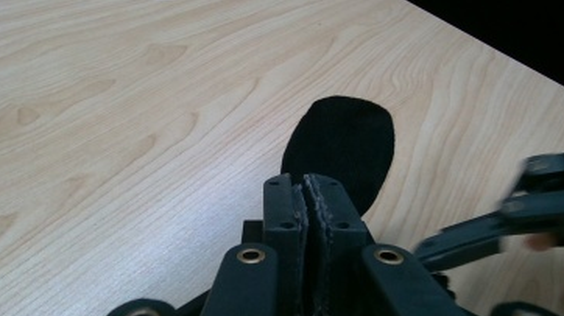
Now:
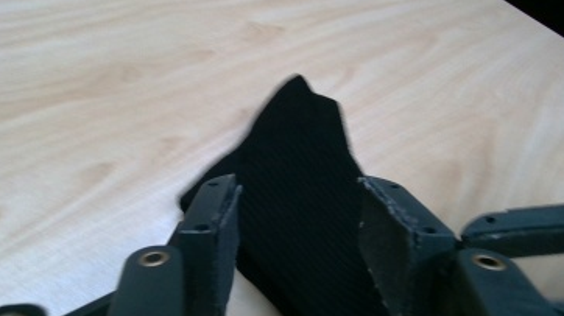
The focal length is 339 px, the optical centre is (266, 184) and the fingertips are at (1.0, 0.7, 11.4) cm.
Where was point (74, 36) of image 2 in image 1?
out of view
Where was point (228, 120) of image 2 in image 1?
[137, 148]
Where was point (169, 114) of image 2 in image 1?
[72, 152]
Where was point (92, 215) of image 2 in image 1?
out of view
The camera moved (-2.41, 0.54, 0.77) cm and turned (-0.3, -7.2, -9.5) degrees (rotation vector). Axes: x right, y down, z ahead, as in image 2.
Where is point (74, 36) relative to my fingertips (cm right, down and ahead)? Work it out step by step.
In image 1: out of view, so can't triangulate
Depth by eye ≈ 21.6 cm
Right of the camera ≈ -12.4 cm
Down from the camera ≈ -9.5 cm
Offset = (right, down, depth) - fingertips = (-12.4, -9.5, 21.6) - (1.0, 0.7, 11.4) = (-13.4, -10.2, 10.2) cm
Would the fingertips close on that exact spot? no
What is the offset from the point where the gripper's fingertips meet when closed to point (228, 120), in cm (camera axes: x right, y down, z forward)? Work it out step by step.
In image 1: (137, 148)
Lens distortion: small
With the camera's turn undone = (137, 148) rotated by (0.3, 7.2, 9.5) degrees = (191, 131)
Shift in x = 191 - 228 = -37 px
Pixels from centre = 191 - 266 = -75 px
Depth = (focal length * move right - pixels from centre * move ahead) / shift = (339 * (-2.41) - (-75) * 0.77) / (-37) = (-816.99 - (-57.75)) / (-37) = -759.24 / (-37) = 20.5 cm
Right of the camera = (x - centre x) * depth / focal length = (228 - 266) * 20.5 / 339 = -2.3 cm
Down from the camera = (y - centre y) * depth / focal length = (120 - 184) * 20.5 / 339 = -3.9 cm
Offset = (right, down, depth) - fingertips = (-2.3, -3.9, 20.5) - (1.0, 0.7, 11.4) = (-3.3, -4.6, 9.1) cm
Would the fingertips close on that exact spot? no
